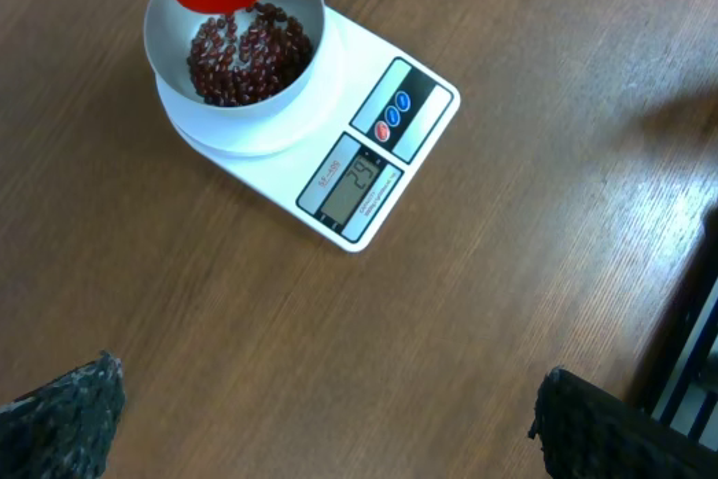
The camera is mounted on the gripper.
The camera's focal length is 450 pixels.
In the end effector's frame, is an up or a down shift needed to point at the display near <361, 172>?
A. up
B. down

B.

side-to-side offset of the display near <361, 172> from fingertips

right by 0.018 m

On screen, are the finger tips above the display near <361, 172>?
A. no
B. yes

A.

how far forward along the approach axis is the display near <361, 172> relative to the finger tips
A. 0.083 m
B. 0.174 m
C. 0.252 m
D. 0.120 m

C.

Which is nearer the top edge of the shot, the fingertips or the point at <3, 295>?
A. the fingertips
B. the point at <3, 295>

B.

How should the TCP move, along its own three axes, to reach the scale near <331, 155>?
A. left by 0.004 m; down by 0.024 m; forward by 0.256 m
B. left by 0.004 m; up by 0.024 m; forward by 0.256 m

A.

